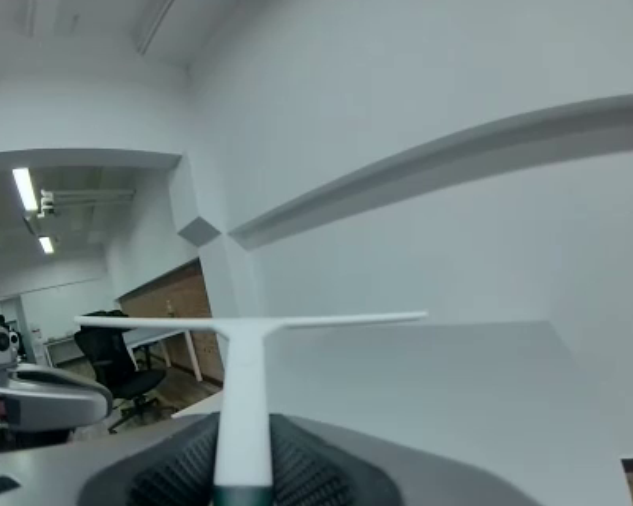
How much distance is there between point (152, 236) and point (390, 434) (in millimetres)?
3149

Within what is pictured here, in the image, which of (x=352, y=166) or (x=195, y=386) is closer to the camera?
(x=352, y=166)

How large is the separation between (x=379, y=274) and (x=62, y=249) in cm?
668.7

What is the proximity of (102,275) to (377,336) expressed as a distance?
6463 millimetres

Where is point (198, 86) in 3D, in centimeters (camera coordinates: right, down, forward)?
(-88.8, -146.5, 171.8)

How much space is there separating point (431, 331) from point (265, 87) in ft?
5.18

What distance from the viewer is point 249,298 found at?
1.66m

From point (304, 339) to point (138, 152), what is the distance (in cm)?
173.0

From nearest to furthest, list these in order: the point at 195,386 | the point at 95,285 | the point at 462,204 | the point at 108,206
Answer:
the point at 462,204
the point at 195,386
the point at 108,206
the point at 95,285

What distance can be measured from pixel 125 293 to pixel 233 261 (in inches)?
150.62

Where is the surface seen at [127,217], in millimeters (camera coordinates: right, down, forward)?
(-3028, -722, 3178)

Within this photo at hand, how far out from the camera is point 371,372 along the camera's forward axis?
0.73 metres

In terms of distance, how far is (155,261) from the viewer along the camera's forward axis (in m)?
2.57

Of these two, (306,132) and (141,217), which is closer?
(306,132)

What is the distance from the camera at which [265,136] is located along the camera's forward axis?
1.38 meters

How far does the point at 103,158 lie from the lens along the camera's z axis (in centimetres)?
120.6

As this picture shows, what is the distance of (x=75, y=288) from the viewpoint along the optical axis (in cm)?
380.3

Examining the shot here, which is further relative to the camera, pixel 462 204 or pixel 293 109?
pixel 293 109

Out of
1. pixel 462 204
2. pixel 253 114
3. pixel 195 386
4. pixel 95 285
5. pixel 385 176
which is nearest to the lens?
pixel 462 204

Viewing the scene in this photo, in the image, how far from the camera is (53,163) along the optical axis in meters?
0.95

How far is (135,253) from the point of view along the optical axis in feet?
10.09

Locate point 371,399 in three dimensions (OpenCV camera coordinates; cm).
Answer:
(16.1, 37.1, 56.9)

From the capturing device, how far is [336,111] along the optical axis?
1129 mm
